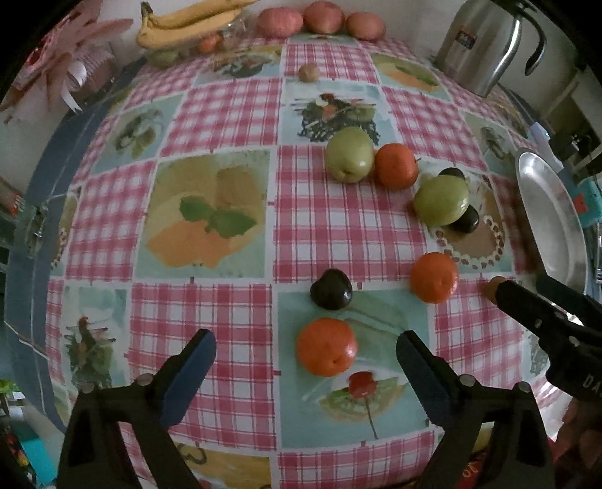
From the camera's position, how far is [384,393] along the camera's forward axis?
0.467ft

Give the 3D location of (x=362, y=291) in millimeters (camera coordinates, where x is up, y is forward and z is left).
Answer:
(-20, 163, -42)

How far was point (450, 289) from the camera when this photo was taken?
13.7 centimetres

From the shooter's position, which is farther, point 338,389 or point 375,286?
point 375,286

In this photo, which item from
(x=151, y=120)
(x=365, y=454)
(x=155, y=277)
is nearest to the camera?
(x=365, y=454)

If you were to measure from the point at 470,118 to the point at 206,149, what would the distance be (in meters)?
0.356

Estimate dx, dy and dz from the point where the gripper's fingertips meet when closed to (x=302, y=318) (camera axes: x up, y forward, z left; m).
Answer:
(-0.003, 0.026, 0.001)

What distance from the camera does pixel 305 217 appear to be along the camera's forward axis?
0.574 feet

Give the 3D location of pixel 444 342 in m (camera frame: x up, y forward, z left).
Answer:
(-0.063, 0.154, -0.112)

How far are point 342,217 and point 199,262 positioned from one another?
0.380ft

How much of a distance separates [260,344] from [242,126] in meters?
0.201

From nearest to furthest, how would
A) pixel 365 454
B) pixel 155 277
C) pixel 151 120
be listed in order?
pixel 365 454, pixel 155 277, pixel 151 120

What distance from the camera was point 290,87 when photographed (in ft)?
0.696

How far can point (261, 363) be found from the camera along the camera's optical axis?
147 mm

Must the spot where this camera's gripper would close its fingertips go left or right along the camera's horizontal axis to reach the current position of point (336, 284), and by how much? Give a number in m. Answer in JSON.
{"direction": "right", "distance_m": 0.020}

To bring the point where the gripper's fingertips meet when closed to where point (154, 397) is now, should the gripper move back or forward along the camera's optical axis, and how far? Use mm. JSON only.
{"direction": "back", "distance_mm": 75}

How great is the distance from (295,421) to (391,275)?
12.8 centimetres

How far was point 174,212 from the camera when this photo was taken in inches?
6.78

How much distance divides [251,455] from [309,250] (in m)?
0.164

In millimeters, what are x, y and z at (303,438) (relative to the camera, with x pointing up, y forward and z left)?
(-123, 131, 1)

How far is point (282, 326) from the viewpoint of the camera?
155 millimetres

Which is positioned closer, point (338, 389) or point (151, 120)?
point (338, 389)

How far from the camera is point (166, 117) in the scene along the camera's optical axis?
0.655ft

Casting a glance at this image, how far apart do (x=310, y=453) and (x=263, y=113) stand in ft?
1.007

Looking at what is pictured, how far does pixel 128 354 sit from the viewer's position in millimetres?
141

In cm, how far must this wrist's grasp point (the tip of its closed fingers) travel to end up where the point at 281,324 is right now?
3.0

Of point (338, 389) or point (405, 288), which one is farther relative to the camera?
point (405, 288)
